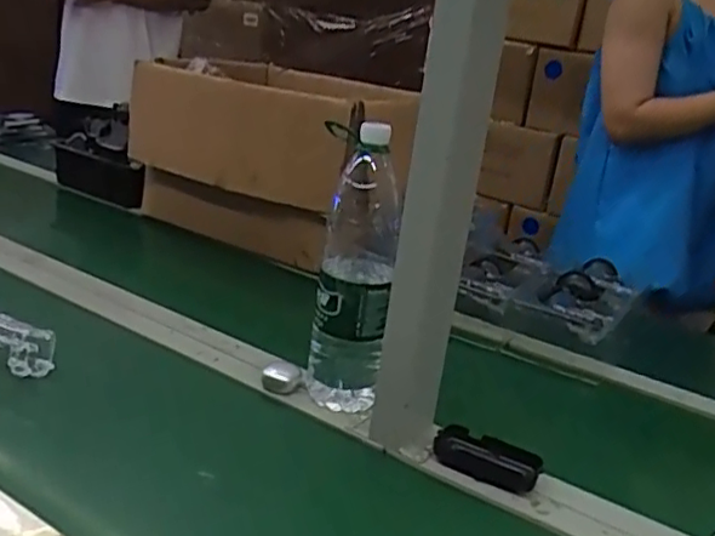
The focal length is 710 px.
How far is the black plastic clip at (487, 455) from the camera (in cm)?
75.4
